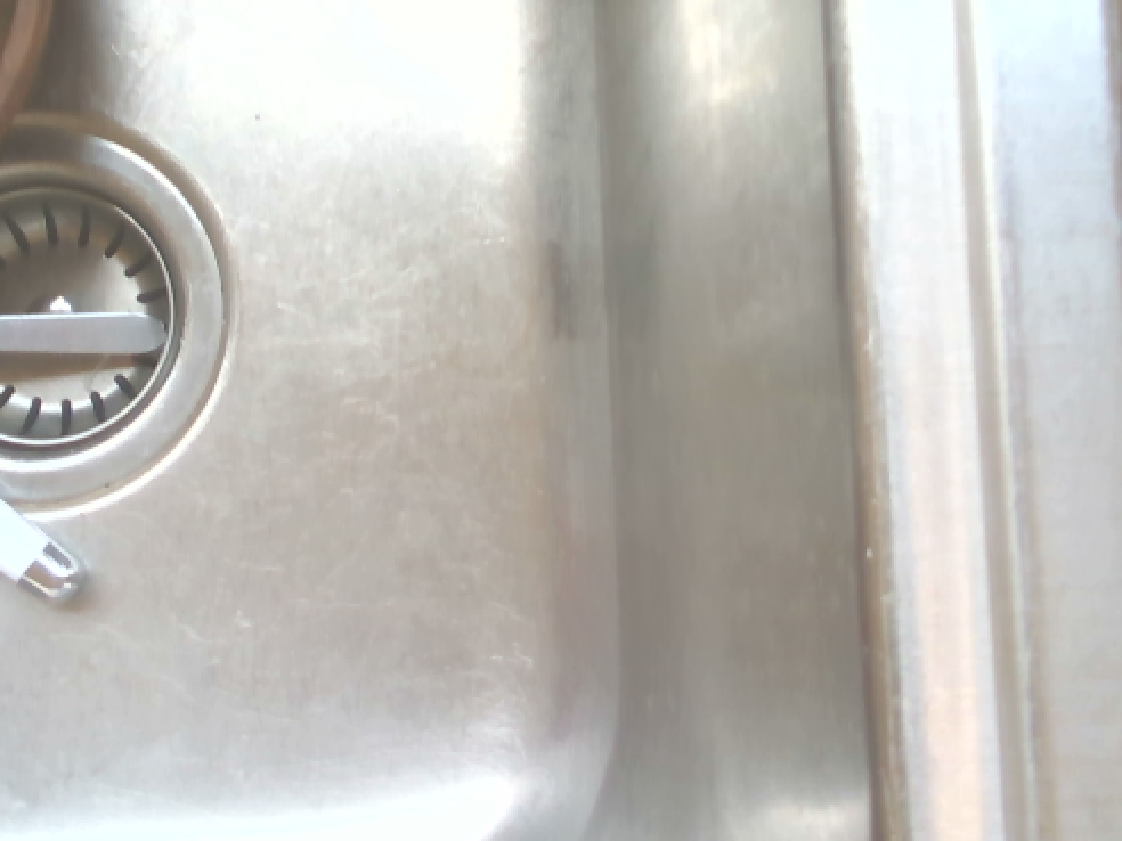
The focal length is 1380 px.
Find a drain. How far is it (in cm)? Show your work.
Pixel: (35, 251)
Edges: (29, 189), (59, 442)
Span in pixels = sqrt((59 - 29)**2 + (442 - 189)**2) = 255 px
Real span ~ 7.4 cm
Depth = focal length * real span / span in pixels = 1380 * 7.4 / 255 = 40.0 cm
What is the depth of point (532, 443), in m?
0.400
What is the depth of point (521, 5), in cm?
40.5
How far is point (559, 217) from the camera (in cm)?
40.0
